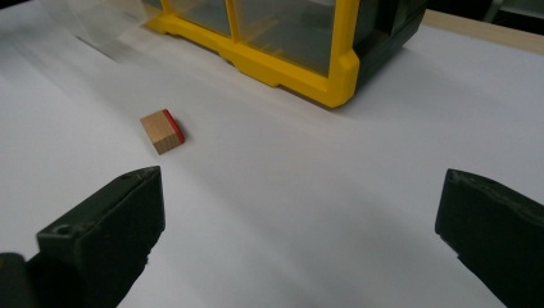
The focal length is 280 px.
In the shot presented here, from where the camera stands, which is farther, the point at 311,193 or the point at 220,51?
the point at 220,51

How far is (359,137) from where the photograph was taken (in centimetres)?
22.4

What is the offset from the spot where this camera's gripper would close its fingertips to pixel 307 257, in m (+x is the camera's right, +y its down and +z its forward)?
(0.012, 0.055, 0.053)

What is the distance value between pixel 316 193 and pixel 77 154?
0.20 metres

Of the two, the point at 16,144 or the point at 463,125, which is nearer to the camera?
the point at 463,125

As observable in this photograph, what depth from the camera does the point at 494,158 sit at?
0.660 feet

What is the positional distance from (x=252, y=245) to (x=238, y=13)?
0.698 feet

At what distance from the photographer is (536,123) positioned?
22.0cm

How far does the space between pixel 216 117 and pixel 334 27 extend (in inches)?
4.88

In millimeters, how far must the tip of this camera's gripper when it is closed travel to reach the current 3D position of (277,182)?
91

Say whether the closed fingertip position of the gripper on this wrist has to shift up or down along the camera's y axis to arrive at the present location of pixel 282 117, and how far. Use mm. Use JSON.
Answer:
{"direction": "up", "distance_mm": 39}

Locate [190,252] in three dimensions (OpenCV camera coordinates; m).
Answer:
(-0.051, 0.061, 0.174)

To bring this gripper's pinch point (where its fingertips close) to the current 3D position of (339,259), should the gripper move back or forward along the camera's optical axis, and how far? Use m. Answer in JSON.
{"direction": "forward", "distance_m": 0.051}

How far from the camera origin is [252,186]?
0.20m

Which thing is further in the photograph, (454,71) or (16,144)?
(454,71)

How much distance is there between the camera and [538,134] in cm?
21.4

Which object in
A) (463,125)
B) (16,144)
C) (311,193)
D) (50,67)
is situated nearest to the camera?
(311,193)

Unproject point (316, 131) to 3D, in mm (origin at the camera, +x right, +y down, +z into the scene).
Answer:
(37, -19, 232)

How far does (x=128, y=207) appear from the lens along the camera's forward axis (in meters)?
0.07

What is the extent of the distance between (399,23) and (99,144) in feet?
0.92

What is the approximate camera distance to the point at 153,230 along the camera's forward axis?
0.08 m

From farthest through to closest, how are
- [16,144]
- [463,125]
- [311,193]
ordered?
[16,144] > [463,125] > [311,193]

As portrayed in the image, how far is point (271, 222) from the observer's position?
0.598 feet

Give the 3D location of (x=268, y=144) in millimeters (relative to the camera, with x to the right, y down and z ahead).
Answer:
(-2, -8, 227)

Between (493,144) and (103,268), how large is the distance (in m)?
0.26

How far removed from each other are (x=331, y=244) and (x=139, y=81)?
25.8 centimetres

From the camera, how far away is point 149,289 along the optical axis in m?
0.16
